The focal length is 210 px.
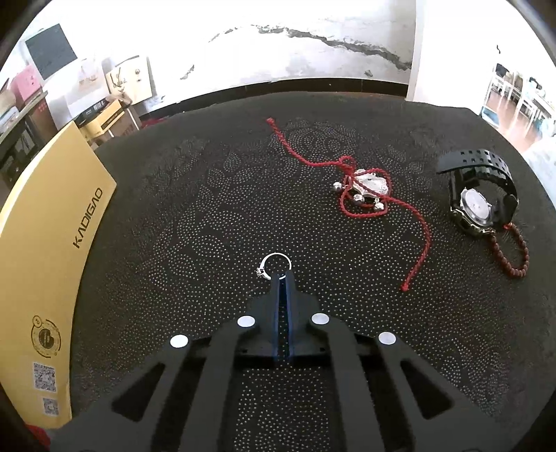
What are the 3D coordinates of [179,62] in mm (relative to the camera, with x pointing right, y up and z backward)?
(-660, 1089, -993)

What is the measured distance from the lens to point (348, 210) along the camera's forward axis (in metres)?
0.153

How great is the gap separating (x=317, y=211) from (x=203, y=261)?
3.53 inches

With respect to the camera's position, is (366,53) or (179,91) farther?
(179,91)

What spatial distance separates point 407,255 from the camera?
127mm

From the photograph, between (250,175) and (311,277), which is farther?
(250,175)

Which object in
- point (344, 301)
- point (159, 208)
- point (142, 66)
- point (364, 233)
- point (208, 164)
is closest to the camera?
point (344, 301)

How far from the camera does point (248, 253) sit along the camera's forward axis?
0.143 meters

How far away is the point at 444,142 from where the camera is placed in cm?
19.2

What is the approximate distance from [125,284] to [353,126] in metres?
0.278

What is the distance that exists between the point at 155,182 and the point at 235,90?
135.7 centimetres

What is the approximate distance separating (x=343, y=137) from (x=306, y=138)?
39 mm

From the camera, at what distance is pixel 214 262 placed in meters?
0.142

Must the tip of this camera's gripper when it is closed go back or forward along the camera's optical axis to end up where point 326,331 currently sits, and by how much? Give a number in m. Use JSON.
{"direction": "back", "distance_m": 0.061}

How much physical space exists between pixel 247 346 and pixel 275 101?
29.8cm

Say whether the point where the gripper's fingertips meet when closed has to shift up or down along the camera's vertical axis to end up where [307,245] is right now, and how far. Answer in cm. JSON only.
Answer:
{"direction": "up", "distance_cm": 2.1}

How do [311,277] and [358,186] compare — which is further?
[358,186]

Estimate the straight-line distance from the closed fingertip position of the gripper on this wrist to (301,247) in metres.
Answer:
0.028

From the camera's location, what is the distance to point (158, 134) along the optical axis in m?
0.269

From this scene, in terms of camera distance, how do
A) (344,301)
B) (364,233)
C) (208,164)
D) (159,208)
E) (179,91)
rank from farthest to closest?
(179,91) > (208,164) > (159,208) > (364,233) > (344,301)

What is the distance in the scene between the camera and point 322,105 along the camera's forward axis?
0.814 ft

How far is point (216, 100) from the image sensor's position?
1.278 meters

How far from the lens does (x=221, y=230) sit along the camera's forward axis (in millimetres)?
156

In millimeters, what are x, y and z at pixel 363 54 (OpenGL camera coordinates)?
(554, 1118, -972)

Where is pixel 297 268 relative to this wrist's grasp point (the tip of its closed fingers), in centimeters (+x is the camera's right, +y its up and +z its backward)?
(1.2, 0.8, -0.3)

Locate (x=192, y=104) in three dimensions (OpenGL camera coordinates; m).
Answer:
(-0.626, 0.883, -1.276)

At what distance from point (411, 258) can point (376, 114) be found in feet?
0.654
